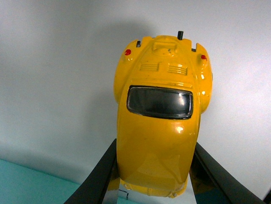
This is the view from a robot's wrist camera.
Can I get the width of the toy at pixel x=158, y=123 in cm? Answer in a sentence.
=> The true width of the toy at pixel x=158, y=123 is 3.5 centimeters.
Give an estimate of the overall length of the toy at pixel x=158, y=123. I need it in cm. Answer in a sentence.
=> The longest side of the toy at pixel x=158, y=123 is approximately 7.7 centimeters.
